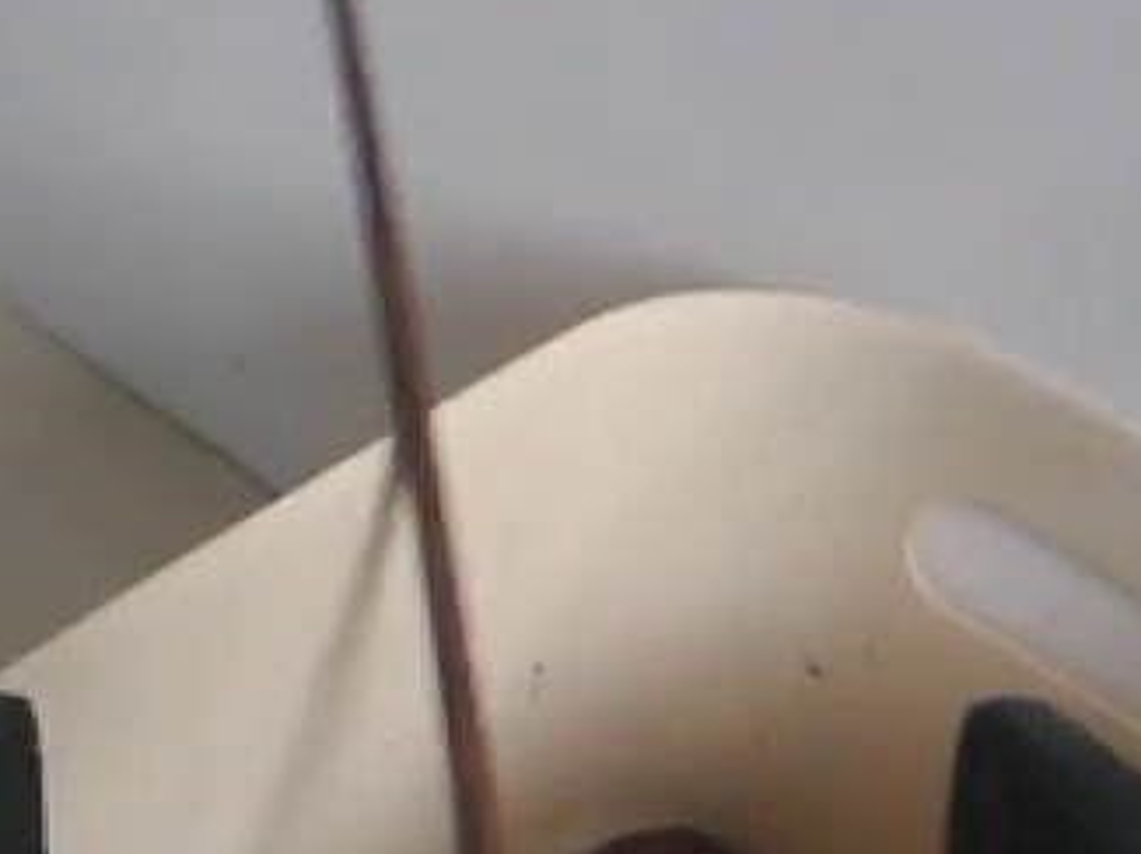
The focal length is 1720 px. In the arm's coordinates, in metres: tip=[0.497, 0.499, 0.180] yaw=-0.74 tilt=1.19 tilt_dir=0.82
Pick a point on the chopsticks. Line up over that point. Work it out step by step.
Chopsticks: pixel (432, 586)
Spot straight below the gripper: below the picture
Error right in the picture ≈ -0.002 m
Error up in the picture ≈ 0.113 m
Picture right, in the arm's axes = (cos(yaw), sin(yaw)) = (cos(-0.74), sin(-0.74)) = (0.738, -0.674)
Picture up, in the arm's axes = (-sin(yaw), cos(yaw)) = (0.674, 0.738)
Move = error right × picture right + error up × picture up = -0.002 × (0.738, -0.674) + 0.113 × (0.674, 0.738) = (0.075, 0.085) m
Goal = tip + move = (0.497, 0.499) + (0.075, 0.085) = (0.572, 0.584) m
Length of the move = √(0.075² + 0.085²) = 0.113 m
Lined up before the move (within 0.02 m)? 0.113 ≥ 0.02, so no
